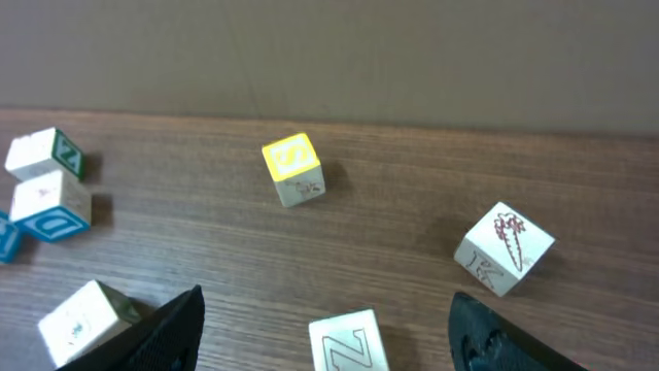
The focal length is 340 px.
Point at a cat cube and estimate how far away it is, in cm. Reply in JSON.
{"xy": [51, 204], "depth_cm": 20.2}
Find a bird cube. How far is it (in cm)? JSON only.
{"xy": [505, 243], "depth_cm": 15.9}
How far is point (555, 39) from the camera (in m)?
0.180
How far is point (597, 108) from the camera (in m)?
0.211
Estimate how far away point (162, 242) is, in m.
0.214
